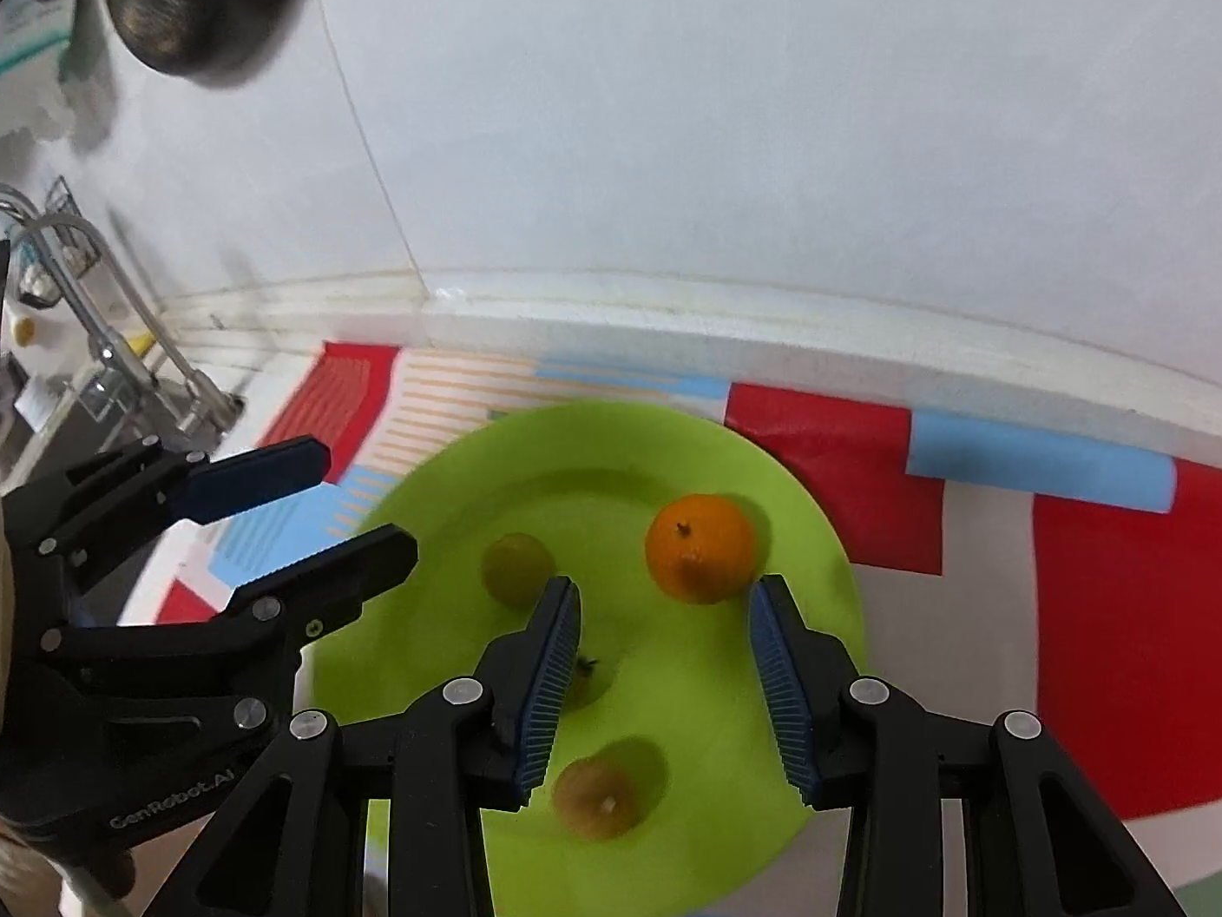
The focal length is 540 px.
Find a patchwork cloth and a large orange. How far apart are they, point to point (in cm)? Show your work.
Patchwork cloth: at (971, 591), depth ≈ 18.7 cm
Large orange: at (701, 544), depth ≈ 17.5 cm
Offset across the image ≈ 11.6 cm
Depth offset = 18.7 − 17.5 = 1.2 cm
Total distance = √(offset across the image² + depth offset²) = √(11.6² + 1.2²) = 11.7 cm
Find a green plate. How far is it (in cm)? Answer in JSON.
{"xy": [581, 478], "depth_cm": 23.3}
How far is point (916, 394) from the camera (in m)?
0.22
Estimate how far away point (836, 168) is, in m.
0.17
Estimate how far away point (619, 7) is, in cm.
14.3
